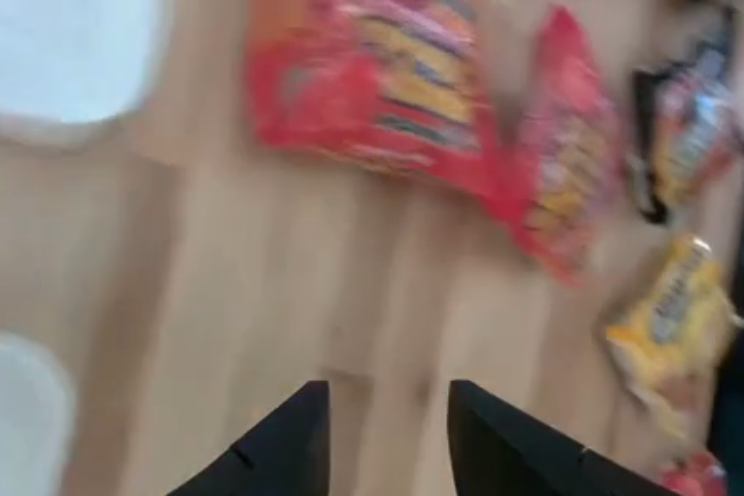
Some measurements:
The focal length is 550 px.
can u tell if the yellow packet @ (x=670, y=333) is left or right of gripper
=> Right.
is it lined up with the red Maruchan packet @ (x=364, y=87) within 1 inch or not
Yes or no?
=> No.
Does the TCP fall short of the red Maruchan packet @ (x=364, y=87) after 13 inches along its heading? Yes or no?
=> No.
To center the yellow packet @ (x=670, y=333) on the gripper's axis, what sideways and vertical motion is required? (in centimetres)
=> Right: 23 centimetres, then down: 10 centimetres.
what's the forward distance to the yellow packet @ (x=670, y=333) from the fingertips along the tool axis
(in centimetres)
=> 28 centimetres.
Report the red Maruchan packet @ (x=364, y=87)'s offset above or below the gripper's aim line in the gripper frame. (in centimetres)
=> Up: 7 centimetres.
